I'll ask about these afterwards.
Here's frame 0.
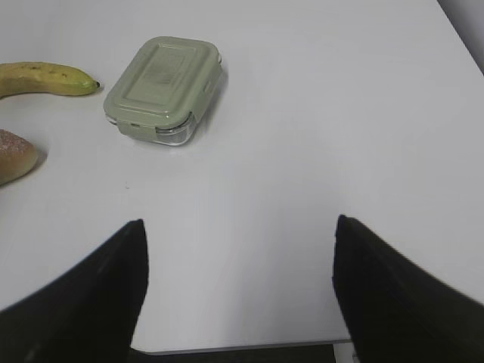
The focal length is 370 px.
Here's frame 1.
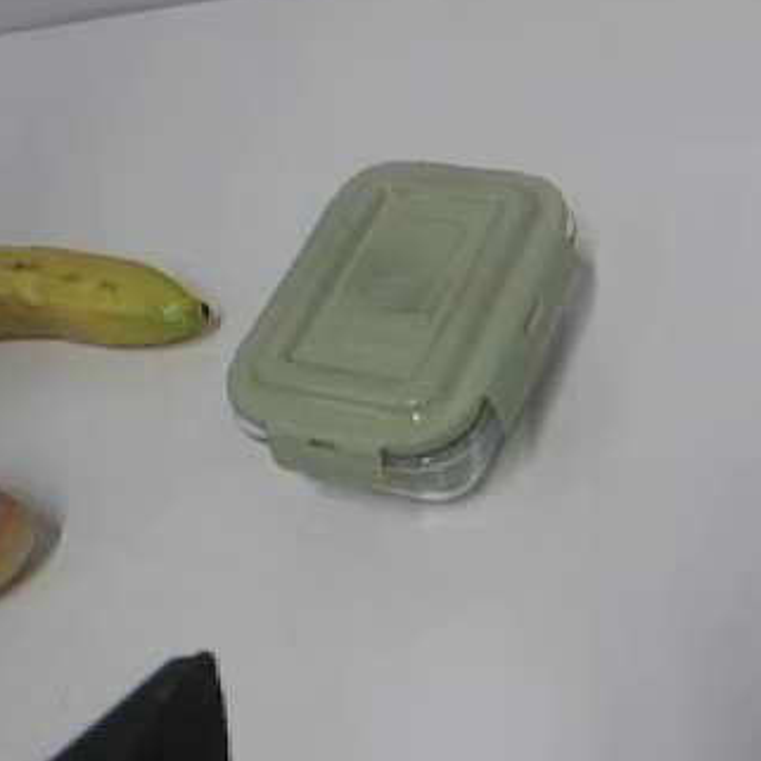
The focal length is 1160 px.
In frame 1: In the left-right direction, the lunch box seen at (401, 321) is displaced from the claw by 3.7 cm left.
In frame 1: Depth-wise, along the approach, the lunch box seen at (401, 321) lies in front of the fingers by 30.9 cm.
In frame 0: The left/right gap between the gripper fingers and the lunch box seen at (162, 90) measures 7.9 cm left.
